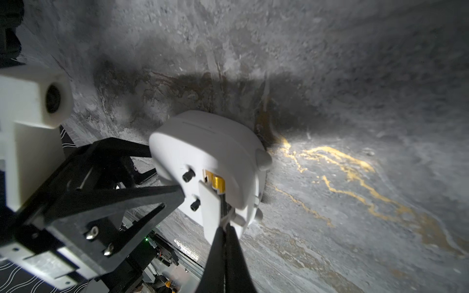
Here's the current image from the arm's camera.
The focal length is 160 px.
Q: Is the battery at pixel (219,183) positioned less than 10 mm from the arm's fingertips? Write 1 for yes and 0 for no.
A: 0
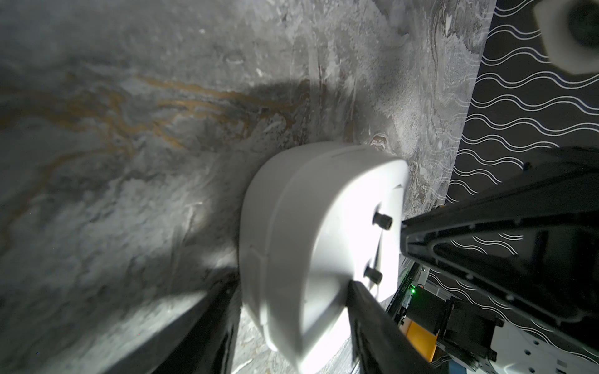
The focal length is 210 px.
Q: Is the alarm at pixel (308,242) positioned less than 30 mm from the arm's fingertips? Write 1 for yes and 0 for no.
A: 0
